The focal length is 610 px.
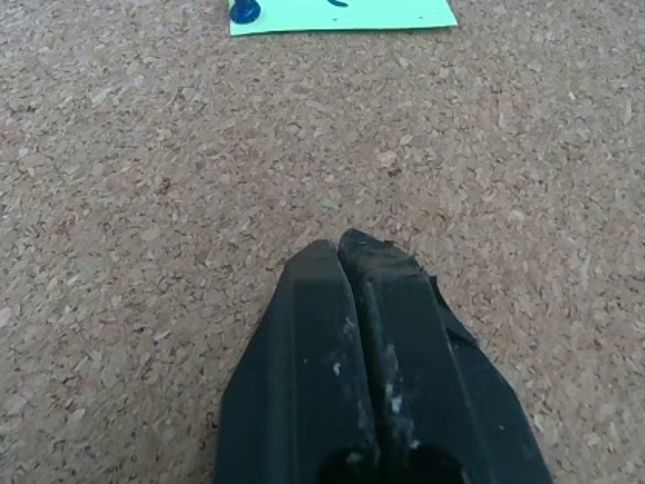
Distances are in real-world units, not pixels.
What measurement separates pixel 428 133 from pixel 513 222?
26 millimetres

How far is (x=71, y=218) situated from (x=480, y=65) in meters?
0.096

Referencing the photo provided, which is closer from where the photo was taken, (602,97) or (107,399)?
(107,399)

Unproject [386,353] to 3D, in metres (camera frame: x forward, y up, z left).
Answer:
(0.068, -0.012, -0.007)

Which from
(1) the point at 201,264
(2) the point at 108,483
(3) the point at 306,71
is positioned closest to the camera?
(2) the point at 108,483

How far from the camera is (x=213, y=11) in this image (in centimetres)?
14.4

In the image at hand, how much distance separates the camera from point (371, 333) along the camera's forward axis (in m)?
0.071

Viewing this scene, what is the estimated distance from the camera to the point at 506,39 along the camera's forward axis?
147 millimetres

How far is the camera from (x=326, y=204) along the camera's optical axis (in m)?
0.115

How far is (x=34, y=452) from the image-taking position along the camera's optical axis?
86 millimetres

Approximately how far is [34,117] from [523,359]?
0.339ft

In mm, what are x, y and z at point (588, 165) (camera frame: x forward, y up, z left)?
(126, 16, -54)

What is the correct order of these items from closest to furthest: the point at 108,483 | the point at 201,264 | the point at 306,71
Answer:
the point at 108,483 → the point at 201,264 → the point at 306,71

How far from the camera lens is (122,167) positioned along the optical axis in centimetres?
11.5

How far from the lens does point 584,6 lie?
0.516 ft

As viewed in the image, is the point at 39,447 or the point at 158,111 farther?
the point at 158,111

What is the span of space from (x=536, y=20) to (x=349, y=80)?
2.15 inches

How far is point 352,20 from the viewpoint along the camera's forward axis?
5.74 inches

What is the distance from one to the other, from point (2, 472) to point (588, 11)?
0.534ft

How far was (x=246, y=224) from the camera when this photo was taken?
11.1cm

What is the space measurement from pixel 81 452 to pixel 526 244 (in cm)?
8.2

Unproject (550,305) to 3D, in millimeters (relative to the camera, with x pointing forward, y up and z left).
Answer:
(106, -11, -39)
